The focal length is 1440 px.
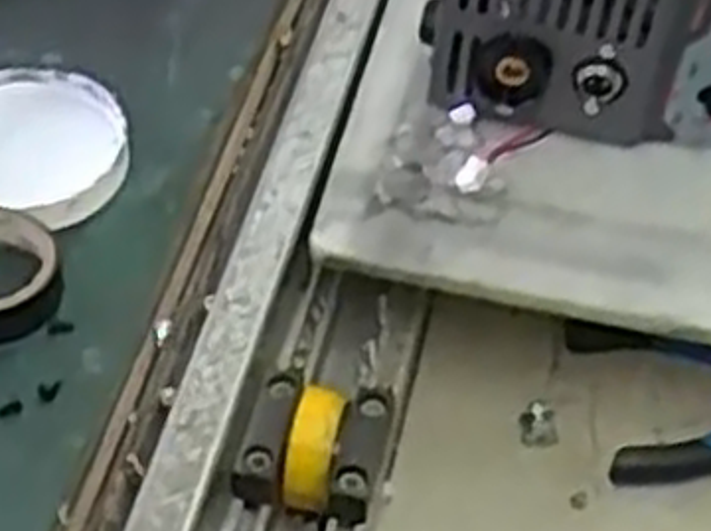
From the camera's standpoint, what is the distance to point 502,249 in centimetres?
59.2

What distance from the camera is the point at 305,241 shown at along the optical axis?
23.35 inches

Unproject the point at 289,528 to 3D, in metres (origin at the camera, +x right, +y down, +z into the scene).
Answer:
(-0.026, 0.102, 0.556)

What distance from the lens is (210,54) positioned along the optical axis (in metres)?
0.654

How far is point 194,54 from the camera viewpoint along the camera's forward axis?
655 mm

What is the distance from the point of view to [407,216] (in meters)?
0.599

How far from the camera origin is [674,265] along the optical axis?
59.3 cm

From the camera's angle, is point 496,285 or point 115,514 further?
point 496,285

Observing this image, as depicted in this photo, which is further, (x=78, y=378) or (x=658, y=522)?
(x=658, y=522)

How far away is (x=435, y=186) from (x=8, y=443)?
21.2cm

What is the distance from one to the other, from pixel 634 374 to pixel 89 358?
242mm

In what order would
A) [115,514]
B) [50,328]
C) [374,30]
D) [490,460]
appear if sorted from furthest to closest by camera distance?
[374,30] → [490,460] → [50,328] → [115,514]

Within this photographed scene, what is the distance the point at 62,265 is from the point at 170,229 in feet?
0.177

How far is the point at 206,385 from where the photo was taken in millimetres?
524

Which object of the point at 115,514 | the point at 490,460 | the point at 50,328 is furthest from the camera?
the point at 490,460

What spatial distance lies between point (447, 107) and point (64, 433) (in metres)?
0.230

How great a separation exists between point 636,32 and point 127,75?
22.0cm

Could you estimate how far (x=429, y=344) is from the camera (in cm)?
63.0

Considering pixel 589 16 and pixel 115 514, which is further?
pixel 589 16

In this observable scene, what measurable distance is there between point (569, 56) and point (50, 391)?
0.832 feet

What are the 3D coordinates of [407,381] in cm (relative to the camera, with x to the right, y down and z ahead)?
(2.2, 4.9, 61.2)

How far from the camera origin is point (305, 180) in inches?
23.54

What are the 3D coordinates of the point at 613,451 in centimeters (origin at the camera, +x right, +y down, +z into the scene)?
(10.7, 7.7, 60.7)
